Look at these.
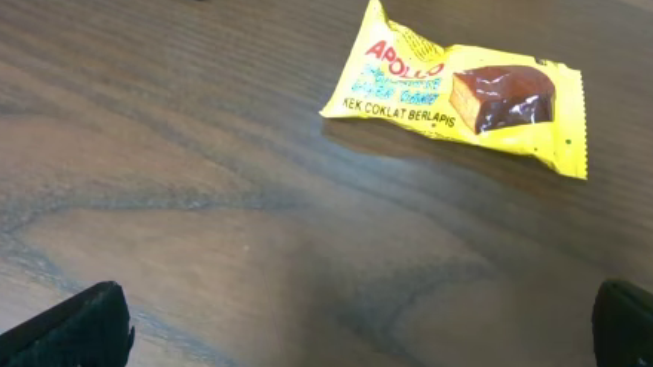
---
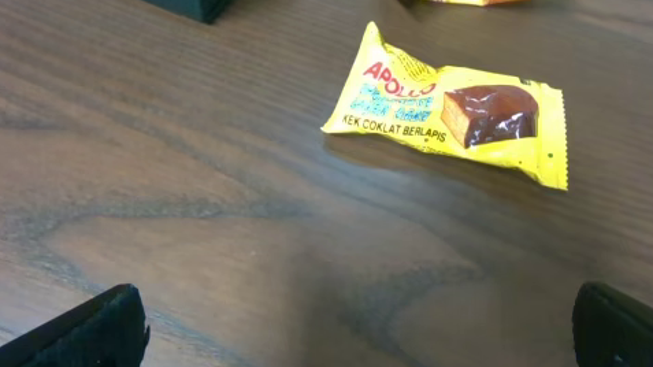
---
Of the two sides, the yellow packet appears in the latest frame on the right.
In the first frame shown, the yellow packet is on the right.
